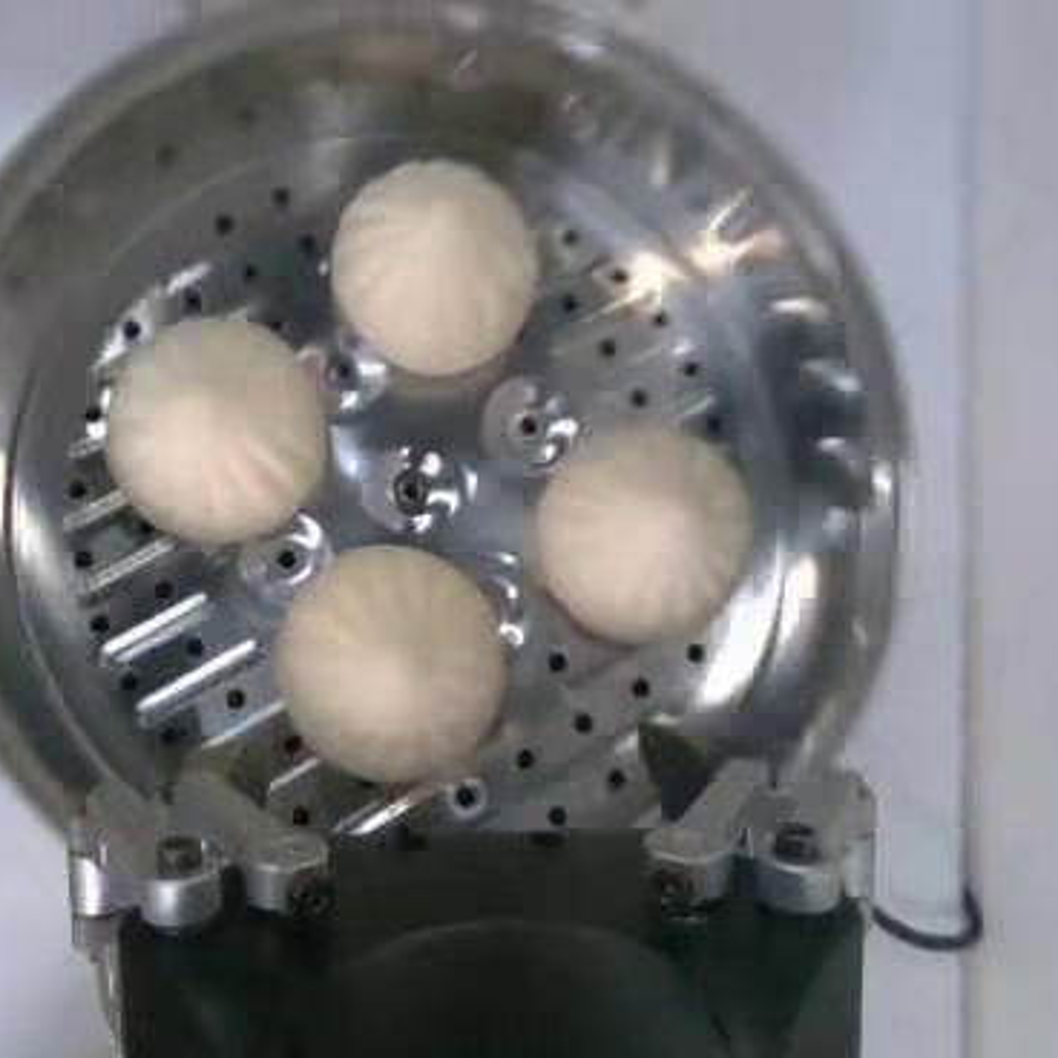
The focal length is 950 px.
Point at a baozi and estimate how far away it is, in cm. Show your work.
Position in the image: (432, 265)
Endpoints: (360, 191), (510, 342)
Apparent size = sqrt((510 - 360)^2 + (342 - 191)^2) = 213 px
True size ≈ 7.3 cm
Depth = focal length * true size / apparent size = 950 * 7.3 / 213 = 32.6 cm
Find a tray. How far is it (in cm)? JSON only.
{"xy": [409, 493], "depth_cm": 34.6}
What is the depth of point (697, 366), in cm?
34.8
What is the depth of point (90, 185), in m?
0.317
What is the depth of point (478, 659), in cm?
29.1
